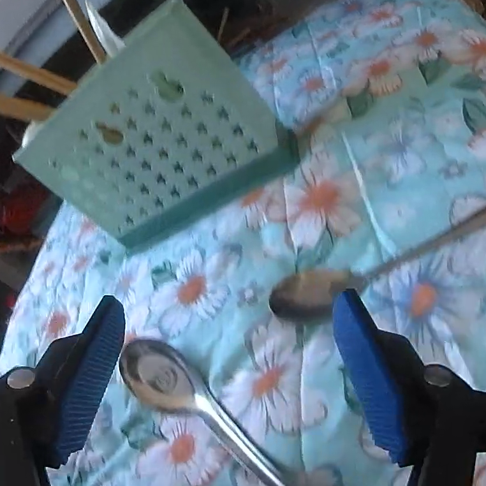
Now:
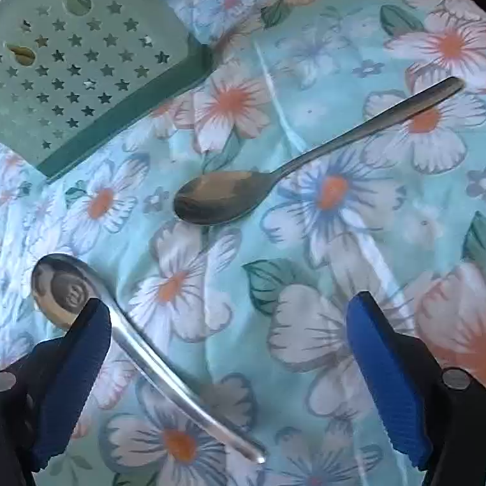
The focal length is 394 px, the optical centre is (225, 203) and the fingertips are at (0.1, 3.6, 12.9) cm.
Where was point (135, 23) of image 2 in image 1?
[227, 112]
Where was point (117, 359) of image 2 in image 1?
[209, 443]
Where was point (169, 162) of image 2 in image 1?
[262, 255]
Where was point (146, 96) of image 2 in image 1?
[234, 182]
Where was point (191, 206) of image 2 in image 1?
[289, 306]
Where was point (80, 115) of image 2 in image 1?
[166, 196]
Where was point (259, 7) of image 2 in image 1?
[344, 95]
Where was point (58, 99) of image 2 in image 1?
[145, 180]
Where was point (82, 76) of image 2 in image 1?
[171, 159]
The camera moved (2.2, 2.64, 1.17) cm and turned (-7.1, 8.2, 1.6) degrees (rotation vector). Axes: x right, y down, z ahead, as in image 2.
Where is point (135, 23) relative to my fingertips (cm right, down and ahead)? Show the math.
Same point in image 1: (227, 112)
Lens distortion: too large to triangulate
Depth by eye ≈ 23.5 cm
Right of the camera ≈ -5.9 cm
Down from the camera ≈ -11.8 cm
Offset = (right, down, depth) - fingertips = (-5.9, -11.8, 23.5) - (0.1, 3.6, 12.9) = (-6.0, -15.4, 10.6) cm
Between the fingers? no
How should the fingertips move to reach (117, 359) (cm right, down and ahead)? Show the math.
Same point in image 1: (209, 443)
Lens distortion: too large to triangulate
Depth by eye ≈ 17.7 cm
Right of the camera ≈ -5.3 cm
Down from the camera ≈ 7.7 cm
Offset = (right, down, depth) - fingertips = (-5.3, 7.7, 17.7) - (0.1, 3.6, 12.9) = (-5.4, 4.1, 4.8) cm
Between the fingers? no
